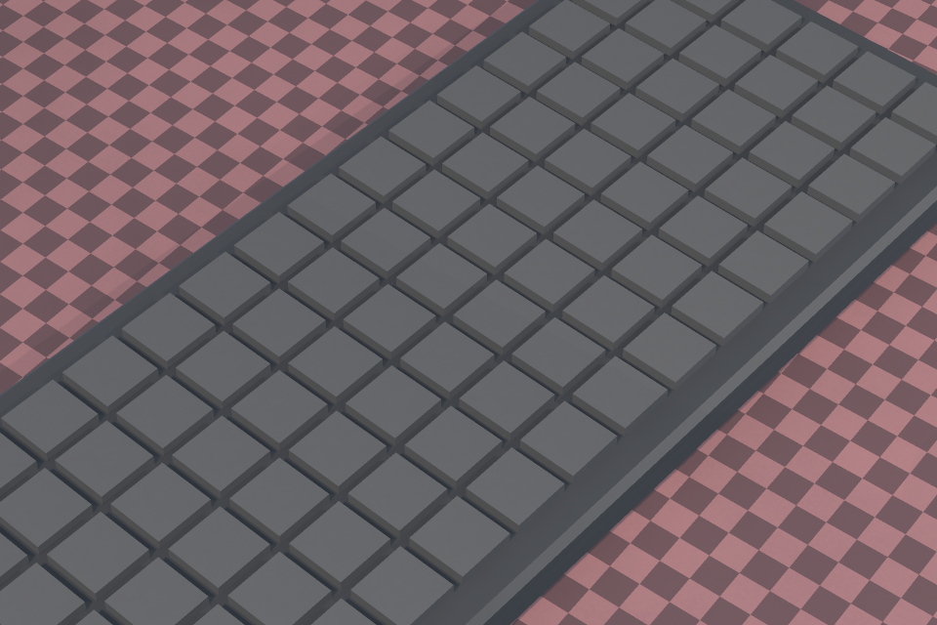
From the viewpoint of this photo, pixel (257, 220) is 572 millimetres away.
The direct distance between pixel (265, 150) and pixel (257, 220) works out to 43 millimetres.
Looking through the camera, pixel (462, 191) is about 575 millimetres away.
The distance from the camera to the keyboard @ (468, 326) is 544 millimetres.
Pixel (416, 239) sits 563 millimetres from the camera.
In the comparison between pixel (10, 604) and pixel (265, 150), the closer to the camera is pixel (10, 604).
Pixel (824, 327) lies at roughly 564 millimetres from the camera.
